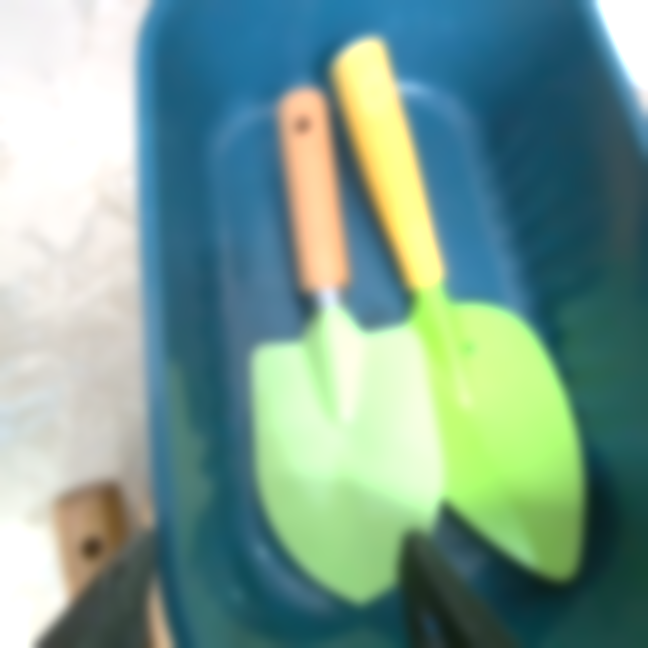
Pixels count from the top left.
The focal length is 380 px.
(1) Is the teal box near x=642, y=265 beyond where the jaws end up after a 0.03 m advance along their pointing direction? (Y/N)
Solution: Y
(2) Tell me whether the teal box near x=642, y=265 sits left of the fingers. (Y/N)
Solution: N
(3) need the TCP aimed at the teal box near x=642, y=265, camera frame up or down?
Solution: Going by the hand-eye camera, the hand must shift toward the teal box near x=642, y=265 up.
